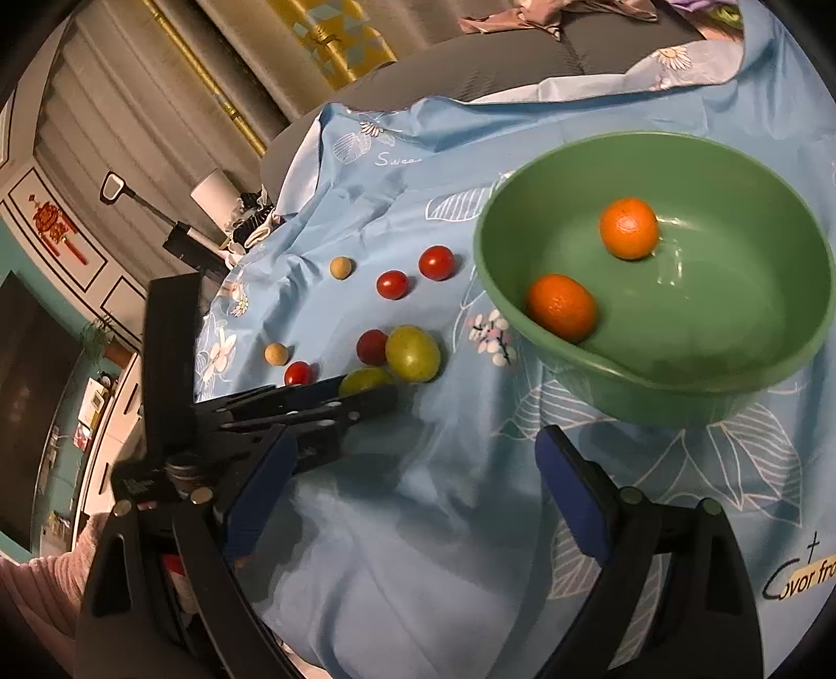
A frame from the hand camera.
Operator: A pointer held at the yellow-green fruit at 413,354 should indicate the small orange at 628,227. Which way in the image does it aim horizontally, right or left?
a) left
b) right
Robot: b)
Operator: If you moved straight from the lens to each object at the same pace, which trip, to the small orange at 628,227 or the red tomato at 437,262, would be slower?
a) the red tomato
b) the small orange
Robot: a)
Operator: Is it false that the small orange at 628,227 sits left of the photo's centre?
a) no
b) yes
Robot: b)
